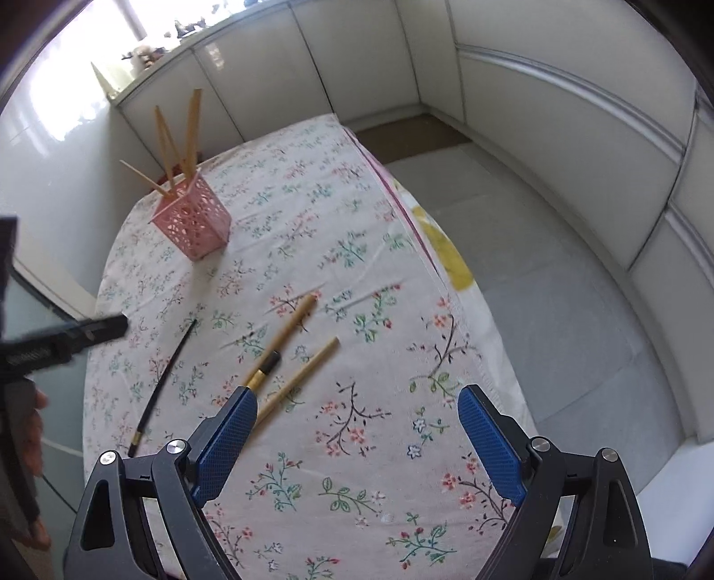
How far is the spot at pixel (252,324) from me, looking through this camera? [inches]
about 10.0 inches
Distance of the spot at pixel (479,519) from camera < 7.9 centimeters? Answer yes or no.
no
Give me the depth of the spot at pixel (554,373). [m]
about 0.423 meters
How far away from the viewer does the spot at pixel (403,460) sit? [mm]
about 158 millimeters
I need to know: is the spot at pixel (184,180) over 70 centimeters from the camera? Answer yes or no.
no
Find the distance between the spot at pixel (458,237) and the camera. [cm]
about 63.5 centimeters
